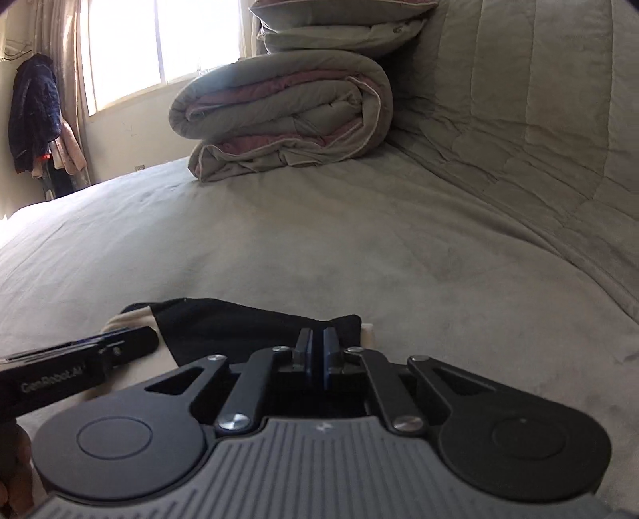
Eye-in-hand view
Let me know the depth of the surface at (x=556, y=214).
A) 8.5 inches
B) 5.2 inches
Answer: A) 8.5 inches
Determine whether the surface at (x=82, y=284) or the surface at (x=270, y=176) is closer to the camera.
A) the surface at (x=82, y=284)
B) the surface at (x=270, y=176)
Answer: A) the surface at (x=82, y=284)
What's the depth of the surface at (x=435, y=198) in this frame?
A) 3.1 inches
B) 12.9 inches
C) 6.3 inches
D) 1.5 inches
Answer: B) 12.9 inches
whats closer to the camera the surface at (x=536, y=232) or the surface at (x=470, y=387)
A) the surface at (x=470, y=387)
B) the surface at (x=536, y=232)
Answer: A) the surface at (x=470, y=387)
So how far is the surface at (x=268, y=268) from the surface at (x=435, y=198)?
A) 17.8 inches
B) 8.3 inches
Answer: B) 8.3 inches
